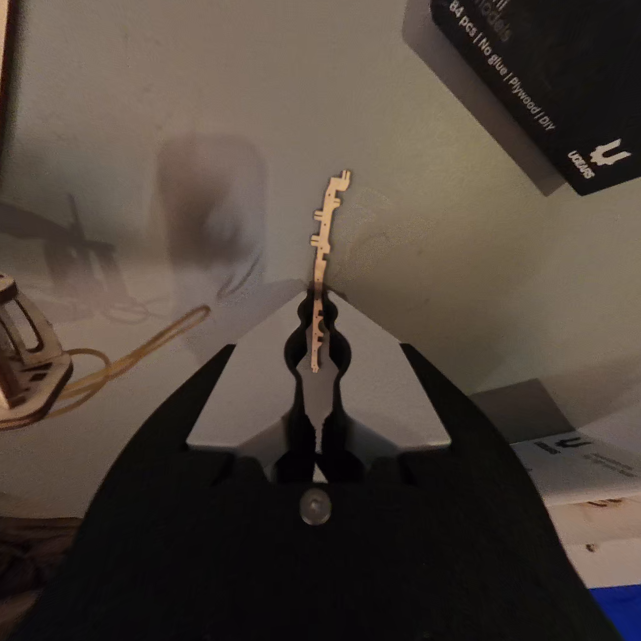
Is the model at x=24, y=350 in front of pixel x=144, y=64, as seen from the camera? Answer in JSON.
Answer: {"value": true}
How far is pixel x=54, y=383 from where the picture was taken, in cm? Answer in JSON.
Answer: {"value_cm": 8.2}
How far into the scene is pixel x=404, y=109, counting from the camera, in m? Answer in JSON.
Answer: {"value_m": 0.113}
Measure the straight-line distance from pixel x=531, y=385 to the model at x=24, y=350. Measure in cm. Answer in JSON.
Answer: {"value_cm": 25.2}
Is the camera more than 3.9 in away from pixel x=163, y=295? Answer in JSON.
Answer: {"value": true}
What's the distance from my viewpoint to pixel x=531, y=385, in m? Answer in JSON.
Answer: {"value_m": 0.178}
